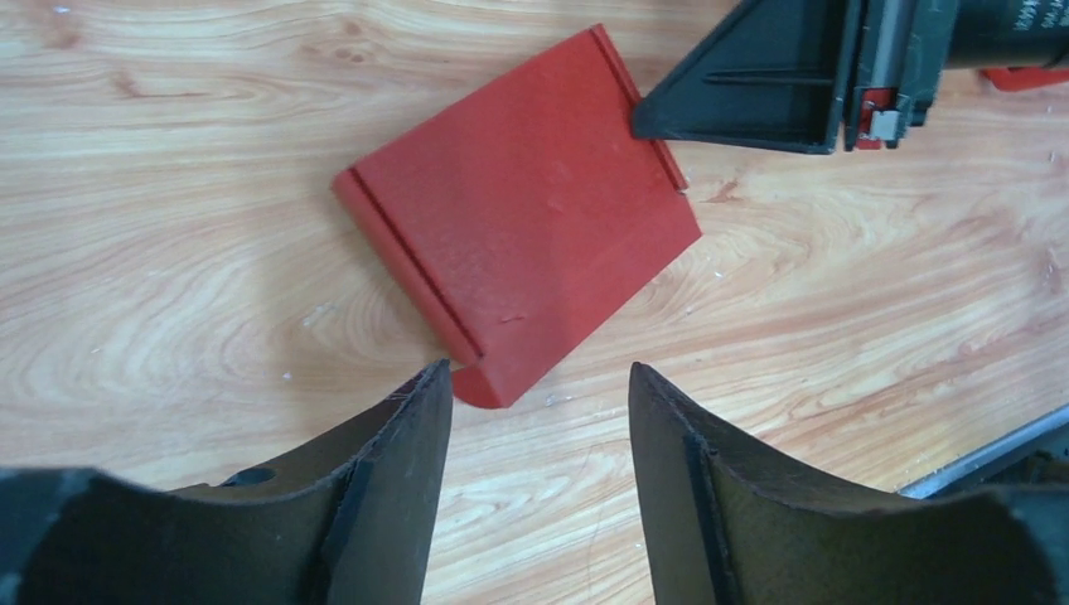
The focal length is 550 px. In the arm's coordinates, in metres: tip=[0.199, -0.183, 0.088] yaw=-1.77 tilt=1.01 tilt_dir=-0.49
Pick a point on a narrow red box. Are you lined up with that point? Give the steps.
Narrow red box: at (521, 208)
Where the gripper would land if it went straight down: (476, 362)
Error right in the picture ≈ 0.016 m
Error up in the picture ≈ 0.057 m
Picture right, in the arm's axes = (cos(yaw), sin(yaw)) = (cos(-1.77), sin(-1.77)) = (-0.198, -0.980)
Picture up, in the arm's axes = (-sin(yaw), cos(yaw)) = (0.980, -0.198)
Move = error right × picture right + error up × picture up = 0.016 × (-0.198, -0.980) + 0.057 × (0.980, -0.198) = (0.053, -0.027) m
Target = tip + move = (0.199, -0.183) + (0.053, -0.027) = (0.252, -0.210) m
Length of the move = √(0.053² + (-0.027)²) = 0.059 m
Lined up (within 0.02 m)? 0.059 ≥ 0.02, so no
